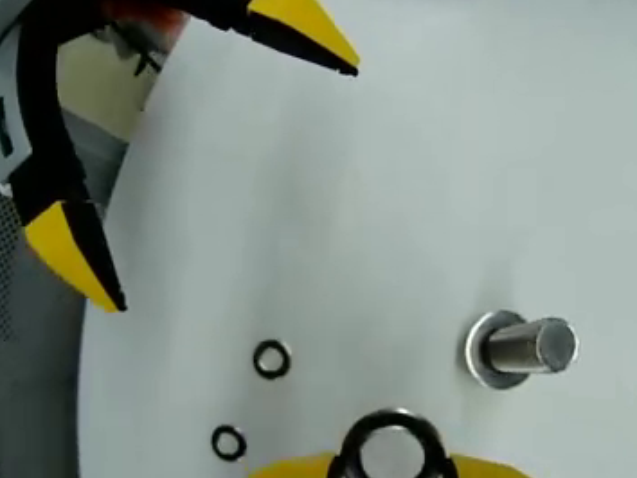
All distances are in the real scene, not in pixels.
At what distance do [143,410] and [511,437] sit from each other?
7.56 inches

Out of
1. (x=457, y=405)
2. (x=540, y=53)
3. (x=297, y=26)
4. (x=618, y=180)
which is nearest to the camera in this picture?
(x=297, y=26)

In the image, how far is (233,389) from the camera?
174 mm

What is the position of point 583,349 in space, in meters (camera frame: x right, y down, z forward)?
(0.135, 0.054, 0.155)

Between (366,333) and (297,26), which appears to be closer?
(297,26)

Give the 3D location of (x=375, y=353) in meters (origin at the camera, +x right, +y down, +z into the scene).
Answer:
(0.026, 0.053, 0.170)

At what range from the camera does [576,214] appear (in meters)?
0.177

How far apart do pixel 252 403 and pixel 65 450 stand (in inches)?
5.87

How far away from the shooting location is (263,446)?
0.536 ft

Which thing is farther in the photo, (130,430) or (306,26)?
(130,430)

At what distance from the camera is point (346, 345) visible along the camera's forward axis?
0.567ft

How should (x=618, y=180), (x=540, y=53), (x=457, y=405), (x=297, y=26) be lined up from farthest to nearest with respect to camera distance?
(x=540, y=53) > (x=618, y=180) > (x=457, y=405) > (x=297, y=26)

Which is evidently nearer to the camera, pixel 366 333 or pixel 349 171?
pixel 366 333

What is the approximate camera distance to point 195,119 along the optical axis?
8.94 inches

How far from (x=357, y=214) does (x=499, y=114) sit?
108mm

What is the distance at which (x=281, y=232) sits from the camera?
0.194m

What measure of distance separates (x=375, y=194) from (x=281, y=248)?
55 mm

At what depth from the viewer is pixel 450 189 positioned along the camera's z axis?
19.0cm

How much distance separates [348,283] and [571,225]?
126 mm

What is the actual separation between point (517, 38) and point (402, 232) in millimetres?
178

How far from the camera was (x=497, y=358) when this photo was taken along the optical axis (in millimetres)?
138

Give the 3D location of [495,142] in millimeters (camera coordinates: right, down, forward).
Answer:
(98, -58, 196)

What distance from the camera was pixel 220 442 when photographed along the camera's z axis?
166 millimetres
